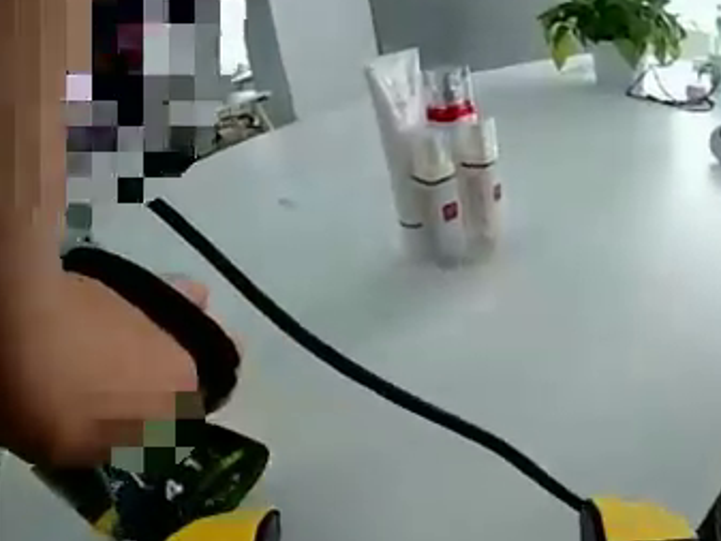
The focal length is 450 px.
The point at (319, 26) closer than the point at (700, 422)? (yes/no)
No.
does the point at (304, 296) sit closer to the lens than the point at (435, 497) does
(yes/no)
No.
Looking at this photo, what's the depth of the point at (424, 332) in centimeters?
32.3
